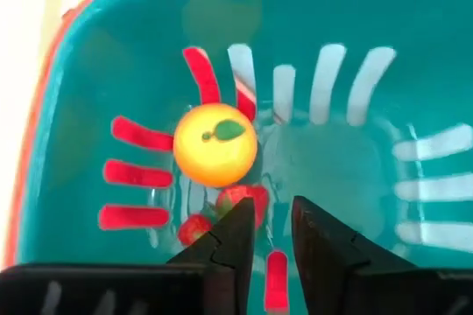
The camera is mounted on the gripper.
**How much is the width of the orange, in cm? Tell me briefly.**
Maybe 4.9 centimetres.

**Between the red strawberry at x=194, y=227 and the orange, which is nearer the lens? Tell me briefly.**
Looks like the orange.

